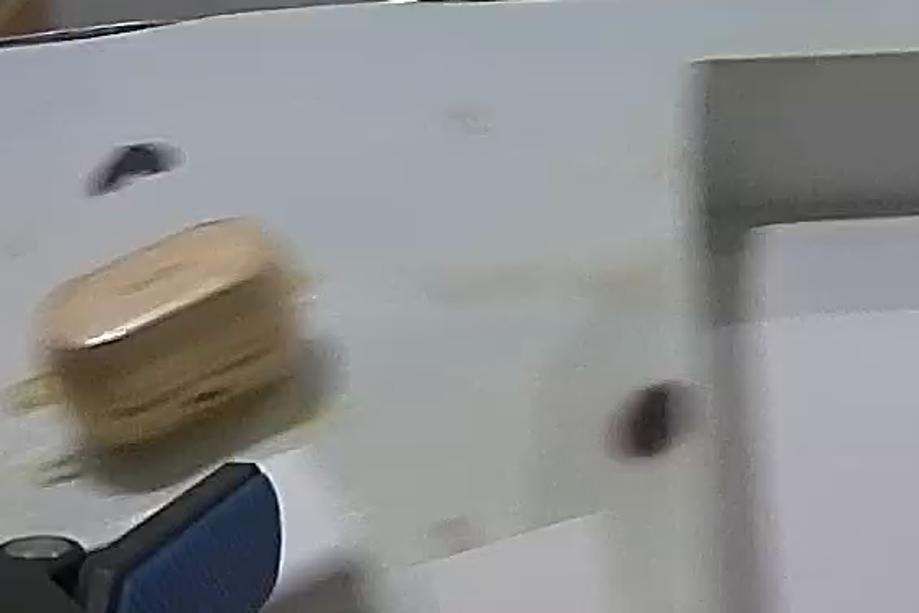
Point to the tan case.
<171, 356>

